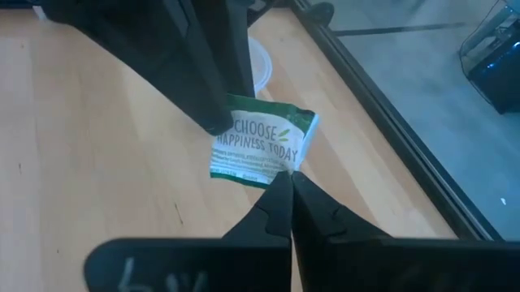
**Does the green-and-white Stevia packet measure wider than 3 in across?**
No

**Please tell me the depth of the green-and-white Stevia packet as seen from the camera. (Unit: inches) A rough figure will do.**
5 in

